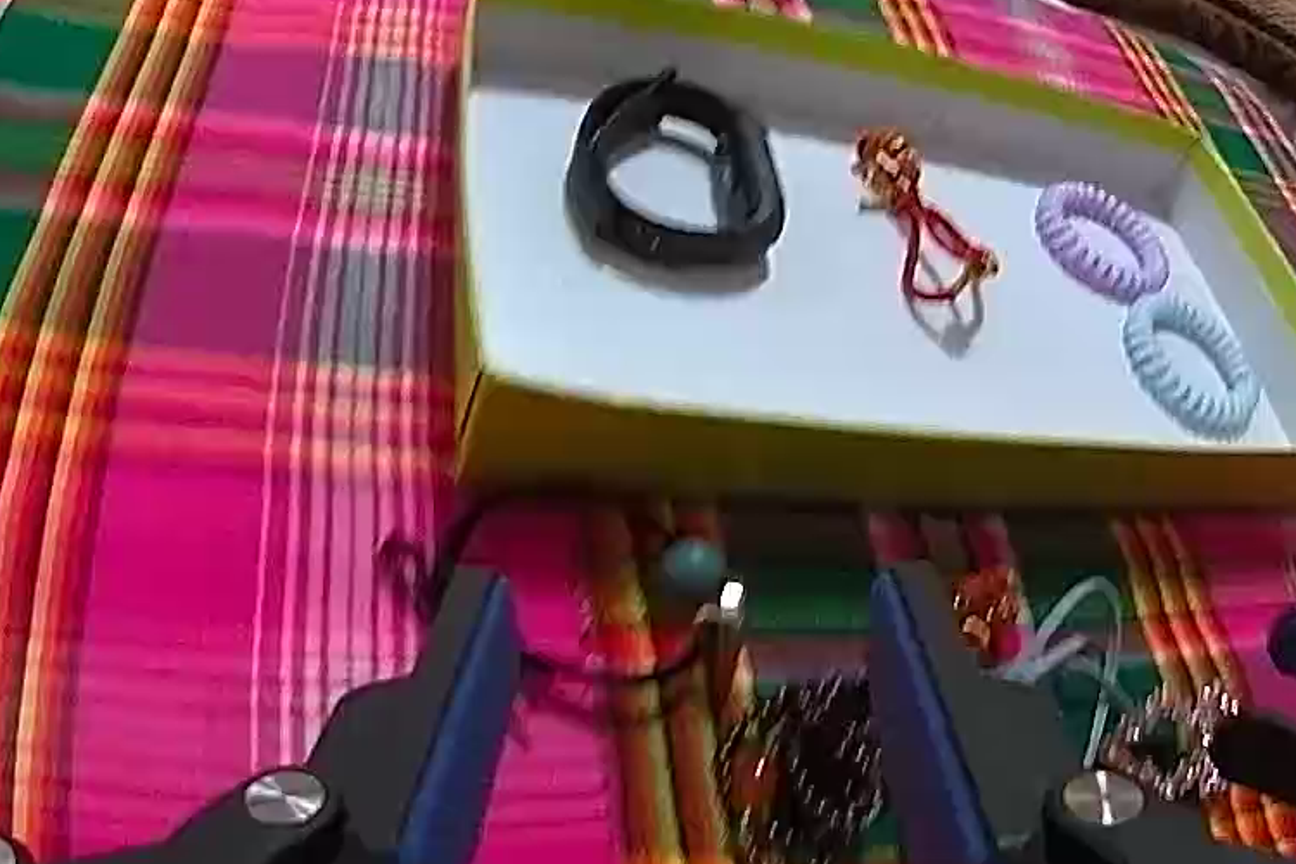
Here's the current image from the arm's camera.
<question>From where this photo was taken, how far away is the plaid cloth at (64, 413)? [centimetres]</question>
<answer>The plaid cloth at (64, 413) sits about 18.6 centimetres away.</answer>
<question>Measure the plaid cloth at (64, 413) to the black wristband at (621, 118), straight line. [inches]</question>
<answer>About 6.4 inches, straight-line.</answer>
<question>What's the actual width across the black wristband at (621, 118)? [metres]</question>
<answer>0.056 metres wide.</answer>
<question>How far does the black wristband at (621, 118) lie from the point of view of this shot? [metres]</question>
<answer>Its depth is about 0.284 metres.</answer>
